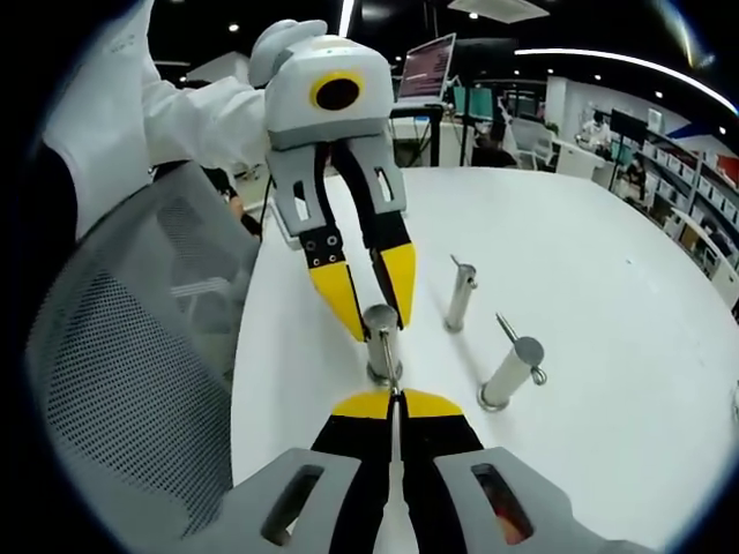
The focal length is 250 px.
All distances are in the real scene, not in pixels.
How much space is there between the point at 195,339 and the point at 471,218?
40.1 centimetres

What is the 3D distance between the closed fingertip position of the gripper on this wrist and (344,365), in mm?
65

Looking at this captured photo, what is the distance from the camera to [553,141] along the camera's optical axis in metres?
2.42

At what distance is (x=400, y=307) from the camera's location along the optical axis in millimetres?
139

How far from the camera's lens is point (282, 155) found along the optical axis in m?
0.13

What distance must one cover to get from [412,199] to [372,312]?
332 millimetres

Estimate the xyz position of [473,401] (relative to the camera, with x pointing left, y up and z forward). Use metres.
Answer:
(-0.064, -0.085, 0.153)

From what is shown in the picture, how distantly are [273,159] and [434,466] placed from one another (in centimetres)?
16.6

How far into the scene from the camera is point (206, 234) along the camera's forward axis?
243 millimetres

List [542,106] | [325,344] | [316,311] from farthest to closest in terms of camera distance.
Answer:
[542,106] > [316,311] > [325,344]

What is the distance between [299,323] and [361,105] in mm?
183

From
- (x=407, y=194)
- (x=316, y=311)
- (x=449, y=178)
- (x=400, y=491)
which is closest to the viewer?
(x=400, y=491)

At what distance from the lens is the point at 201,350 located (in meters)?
0.18

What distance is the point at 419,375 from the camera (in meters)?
0.17

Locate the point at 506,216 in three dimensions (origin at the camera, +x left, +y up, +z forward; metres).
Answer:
(-0.207, 0.112, 0.371)

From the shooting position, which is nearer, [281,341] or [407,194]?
[281,341]

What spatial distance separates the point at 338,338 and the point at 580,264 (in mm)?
333

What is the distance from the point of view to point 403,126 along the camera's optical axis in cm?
167.1

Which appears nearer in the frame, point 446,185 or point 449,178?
point 446,185

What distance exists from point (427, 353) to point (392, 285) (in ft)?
0.26

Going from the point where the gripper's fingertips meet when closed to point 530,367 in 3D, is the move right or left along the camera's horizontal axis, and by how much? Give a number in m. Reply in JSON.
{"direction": "right", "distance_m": 0.071}

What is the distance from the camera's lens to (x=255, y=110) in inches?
6.24

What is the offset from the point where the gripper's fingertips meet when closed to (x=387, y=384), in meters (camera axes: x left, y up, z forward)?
(0.002, -0.013, 0.042)

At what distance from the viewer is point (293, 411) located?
0.15 metres

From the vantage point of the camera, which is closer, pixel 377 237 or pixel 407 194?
pixel 377 237

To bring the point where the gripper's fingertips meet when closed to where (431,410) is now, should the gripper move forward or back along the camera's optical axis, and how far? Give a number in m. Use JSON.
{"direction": "back", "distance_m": 0.040}

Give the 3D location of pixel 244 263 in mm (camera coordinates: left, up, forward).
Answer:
(190, 25, 293)
